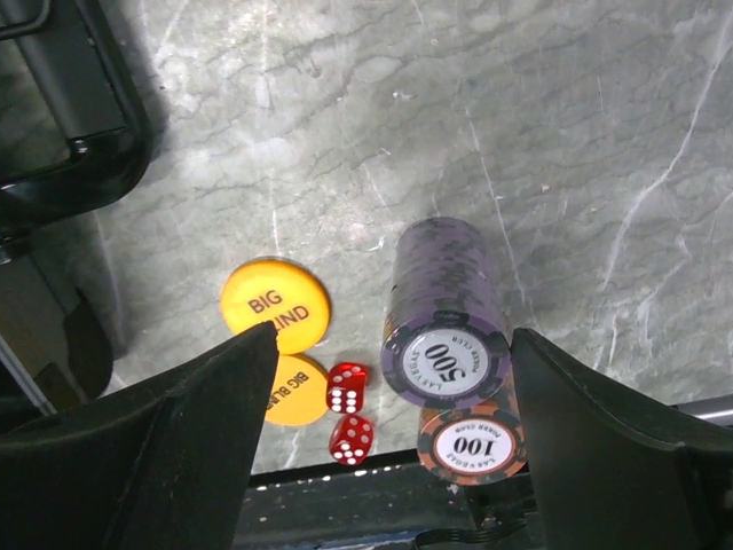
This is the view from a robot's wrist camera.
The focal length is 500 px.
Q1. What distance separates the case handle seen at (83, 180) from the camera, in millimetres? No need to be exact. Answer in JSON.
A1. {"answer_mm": 181}

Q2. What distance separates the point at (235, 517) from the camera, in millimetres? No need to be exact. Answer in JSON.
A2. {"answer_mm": 120}

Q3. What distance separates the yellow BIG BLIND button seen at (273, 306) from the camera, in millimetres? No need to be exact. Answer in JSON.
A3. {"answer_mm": 227}

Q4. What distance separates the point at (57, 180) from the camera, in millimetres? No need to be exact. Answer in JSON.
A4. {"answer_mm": 178}

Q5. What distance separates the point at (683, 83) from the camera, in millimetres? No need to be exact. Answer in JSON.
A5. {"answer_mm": 163}

